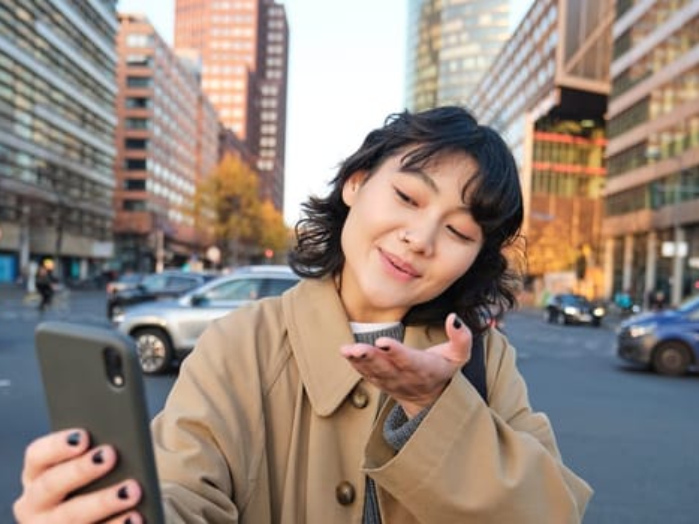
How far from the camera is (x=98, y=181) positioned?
2577 inches

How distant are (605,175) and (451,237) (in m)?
59.2

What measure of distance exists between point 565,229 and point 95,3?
45959 millimetres

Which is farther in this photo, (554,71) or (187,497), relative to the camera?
(554,71)

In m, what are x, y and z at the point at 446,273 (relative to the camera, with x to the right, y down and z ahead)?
(0.19, 0.02, 1.40)

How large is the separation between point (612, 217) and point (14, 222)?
43.7m

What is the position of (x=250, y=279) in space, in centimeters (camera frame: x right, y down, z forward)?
(-162, 28, 1112)

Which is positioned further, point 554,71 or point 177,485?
point 554,71

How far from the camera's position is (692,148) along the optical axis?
1635 inches

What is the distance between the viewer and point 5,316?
767 inches

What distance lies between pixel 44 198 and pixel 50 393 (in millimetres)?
54197

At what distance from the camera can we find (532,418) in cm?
147

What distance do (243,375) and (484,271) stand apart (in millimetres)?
642

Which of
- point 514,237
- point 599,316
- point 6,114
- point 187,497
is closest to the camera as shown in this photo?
point 187,497

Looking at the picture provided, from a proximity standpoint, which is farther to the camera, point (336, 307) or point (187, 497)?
point (336, 307)

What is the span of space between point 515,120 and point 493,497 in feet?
232

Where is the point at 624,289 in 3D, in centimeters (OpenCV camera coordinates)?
(1821, 186, 4866)

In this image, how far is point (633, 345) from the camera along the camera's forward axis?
1266cm

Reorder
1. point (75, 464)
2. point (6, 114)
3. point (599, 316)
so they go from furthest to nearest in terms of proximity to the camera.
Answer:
point (6, 114) → point (599, 316) → point (75, 464)

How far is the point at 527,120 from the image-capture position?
60.4m

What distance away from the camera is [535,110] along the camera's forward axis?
60945 mm

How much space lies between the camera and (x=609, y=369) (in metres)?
13.0

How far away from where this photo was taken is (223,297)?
11041 millimetres
